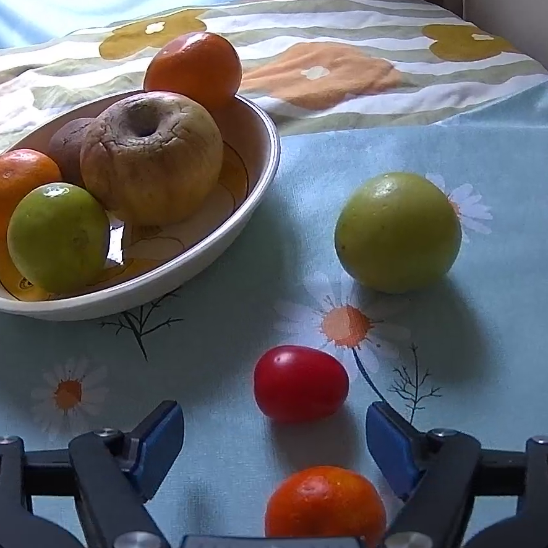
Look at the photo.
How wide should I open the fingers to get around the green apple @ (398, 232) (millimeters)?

54mm wide.

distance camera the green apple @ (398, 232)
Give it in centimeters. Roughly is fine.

It's about 18cm away.

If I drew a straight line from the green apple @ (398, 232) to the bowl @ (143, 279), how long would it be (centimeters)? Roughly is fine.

They're about 11cm apart.

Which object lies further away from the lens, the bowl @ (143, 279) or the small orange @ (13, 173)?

The small orange is deeper.

